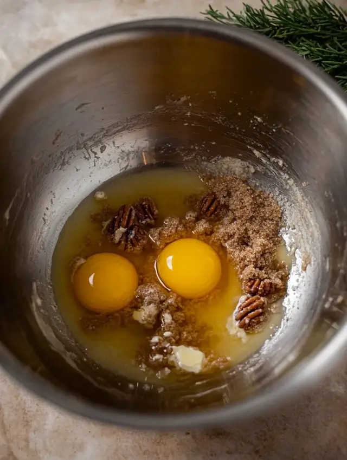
grip width for the raw egg at [105, 282] (centimeters)	3.9
